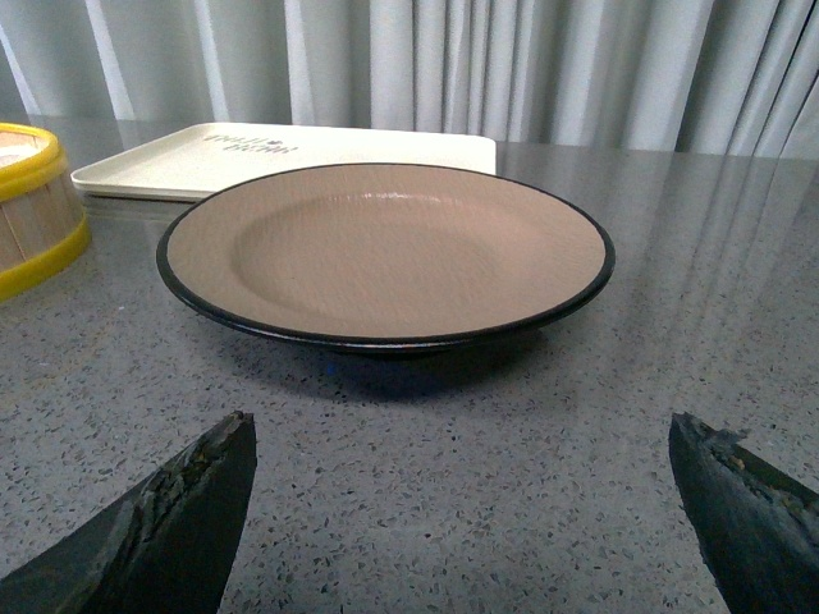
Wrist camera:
How far to the side of the end effector does the plate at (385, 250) lie, in m? No need to be exact. Number only. Count right as positive.
=> -0.02
What's the forward offset of the plate from the fingertips along the tool axis, in m? No need to be exact. Number only.
=> 0.21
